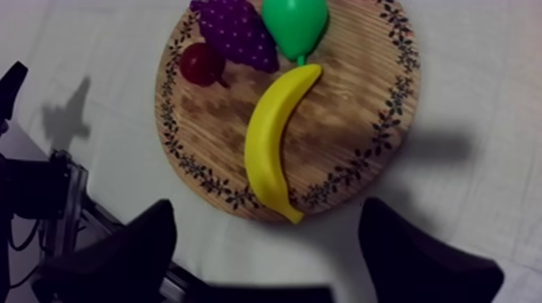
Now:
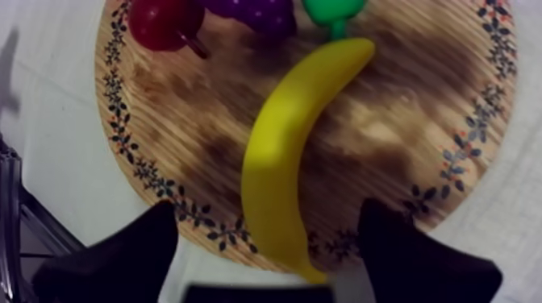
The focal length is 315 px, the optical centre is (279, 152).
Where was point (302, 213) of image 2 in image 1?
[286, 177]
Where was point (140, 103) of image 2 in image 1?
[185, 119]
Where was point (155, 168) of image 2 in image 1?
[193, 160]
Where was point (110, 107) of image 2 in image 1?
[165, 123]
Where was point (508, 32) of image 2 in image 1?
[411, 42]
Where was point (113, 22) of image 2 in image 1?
[167, 70]
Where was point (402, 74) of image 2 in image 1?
[343, 83]
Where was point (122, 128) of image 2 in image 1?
[172, 136]
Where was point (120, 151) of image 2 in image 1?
[170, 151]
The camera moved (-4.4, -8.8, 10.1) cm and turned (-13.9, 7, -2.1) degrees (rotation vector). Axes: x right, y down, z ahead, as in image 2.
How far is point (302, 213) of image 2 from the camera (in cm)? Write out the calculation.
Same point in image 1: (286, 177)
Lens distortion: small
With the camera's turn undone = (286, 177) rotated by (13.9, -7, 2.1) degrees = (248, 99)
Disparity in y = 99 - 213 = -114 px
Pixels from centre = 99 - 152 = -53 px
Depth = (focal length * move down - pixels from centre * move ahead) / disparity = (315 * (-8.8) - (-53) * 10.1) / (-114) = (-2772 - (-535.3)) / (-114) = -2236.7 / (-114) = 19.6 cm
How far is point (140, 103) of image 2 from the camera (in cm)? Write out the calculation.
Same point in image 1: (185, 119)
Lens distortion: too large to triangulate
Depth by eye ~ 21.6 cm
